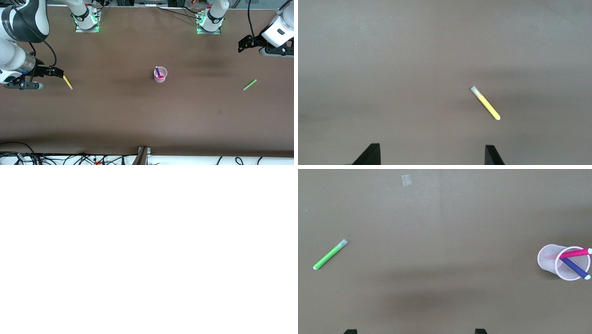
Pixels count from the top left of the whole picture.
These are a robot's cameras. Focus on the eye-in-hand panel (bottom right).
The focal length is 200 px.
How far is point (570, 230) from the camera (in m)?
0.580
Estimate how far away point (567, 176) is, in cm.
55.6
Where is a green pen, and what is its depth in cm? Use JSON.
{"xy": [329, 254], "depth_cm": 59.9}
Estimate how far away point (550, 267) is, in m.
0.545
